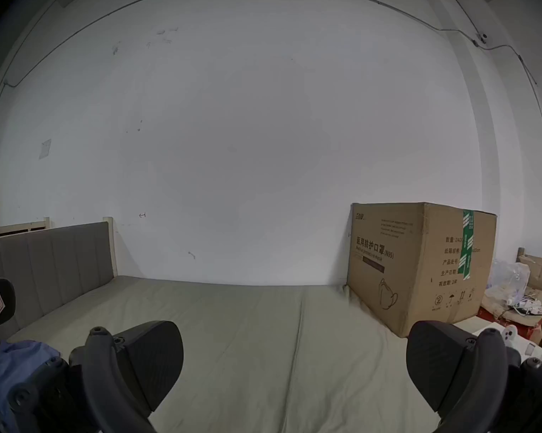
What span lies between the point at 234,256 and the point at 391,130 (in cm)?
127.7

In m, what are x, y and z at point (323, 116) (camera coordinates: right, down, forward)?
(0.302, -0.604, 1.091)

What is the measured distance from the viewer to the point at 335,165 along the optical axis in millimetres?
1107

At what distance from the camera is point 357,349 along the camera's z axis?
1.660ft

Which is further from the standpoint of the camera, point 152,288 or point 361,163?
point 361,163

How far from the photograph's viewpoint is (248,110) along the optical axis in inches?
42.64

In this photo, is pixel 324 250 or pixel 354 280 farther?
pixel 324 250

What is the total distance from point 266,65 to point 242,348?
58.22 inches

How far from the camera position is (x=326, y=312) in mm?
775

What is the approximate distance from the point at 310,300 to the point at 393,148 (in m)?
1.072

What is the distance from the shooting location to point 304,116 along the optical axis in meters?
1.090

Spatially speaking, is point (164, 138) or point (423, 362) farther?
point (164, 138)

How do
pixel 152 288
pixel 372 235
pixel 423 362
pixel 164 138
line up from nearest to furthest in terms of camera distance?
pixel 423 362
pixel 372 235
pixel 152 288
pixel 164 138

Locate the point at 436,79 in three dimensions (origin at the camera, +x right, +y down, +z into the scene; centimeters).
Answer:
(136.2, -123.4, 106.7)

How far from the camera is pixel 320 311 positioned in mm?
783

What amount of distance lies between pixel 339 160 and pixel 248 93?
67.9 cm

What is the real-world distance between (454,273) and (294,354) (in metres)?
0.654

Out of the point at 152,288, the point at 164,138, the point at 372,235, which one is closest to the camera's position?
the point at 372,235

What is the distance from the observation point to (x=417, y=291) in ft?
1.728

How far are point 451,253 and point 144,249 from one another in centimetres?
154.8

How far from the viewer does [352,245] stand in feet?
3.583

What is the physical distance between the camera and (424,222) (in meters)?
0.518

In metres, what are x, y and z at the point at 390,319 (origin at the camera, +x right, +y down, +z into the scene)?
(0.458, 0.398, 0.619)
